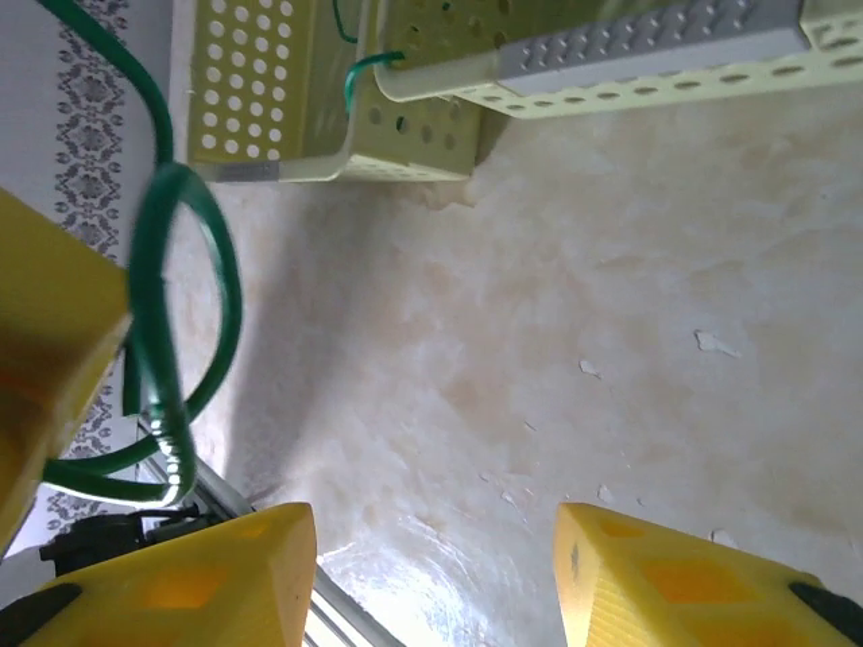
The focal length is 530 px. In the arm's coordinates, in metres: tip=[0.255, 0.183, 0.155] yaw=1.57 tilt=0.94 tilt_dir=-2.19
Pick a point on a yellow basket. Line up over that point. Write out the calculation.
Yellow basket: pixel (271, 64)
Spot straight below the gripper: (728, 437)
Gap right in the image ≈ -0.282 m
Gap up in the image ≈ 0.237 m
Image right, in the arm's axes = (cos(yaw), sin(yaw)) = (cos(1.57), sin(1.57)) = (0.001, 1.000)
Image up, in the arm's axes = (-sin(yaw), cos(yaw)) = (-1.000, 0.001)
Move = gap right × image right + gap up × image up = -0.282 × (0.001, 1.000) + 0.237 × (-1.000, 0.001) = (-0.237, -0.282) m
Goal = tip + move = (0.255, 0.183) + (-0.237, -0.282) = (0.018, -0.099) m
Distance to move = √((-0.237)² + (-0.282)²) = 0.368 m
Lined up before moving (within 0.02 m)? 0.368 ≥ 0.02, so no
